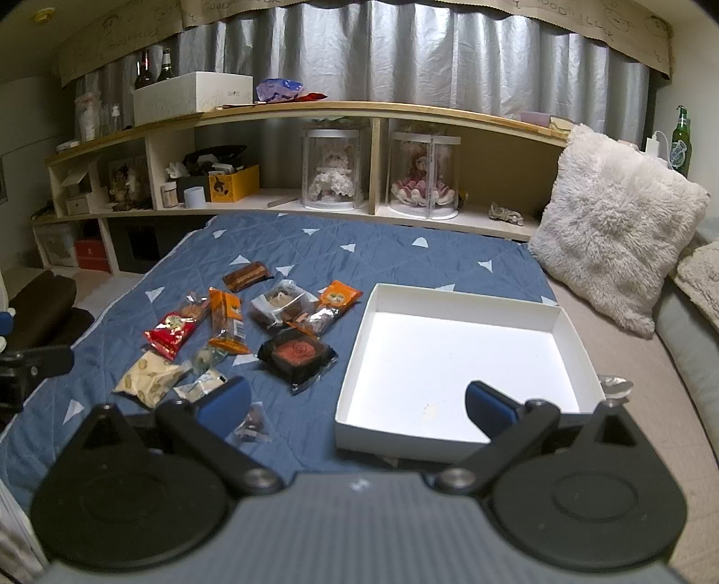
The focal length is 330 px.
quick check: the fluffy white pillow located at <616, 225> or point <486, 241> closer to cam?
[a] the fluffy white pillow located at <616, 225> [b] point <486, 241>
a
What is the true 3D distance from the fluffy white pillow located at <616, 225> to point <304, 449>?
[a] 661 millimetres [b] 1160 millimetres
a
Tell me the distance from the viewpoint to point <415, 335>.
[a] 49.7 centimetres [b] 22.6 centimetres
a
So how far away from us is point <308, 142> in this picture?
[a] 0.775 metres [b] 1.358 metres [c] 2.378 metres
a
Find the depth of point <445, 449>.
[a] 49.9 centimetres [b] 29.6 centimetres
b
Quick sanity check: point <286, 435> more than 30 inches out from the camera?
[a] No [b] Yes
a
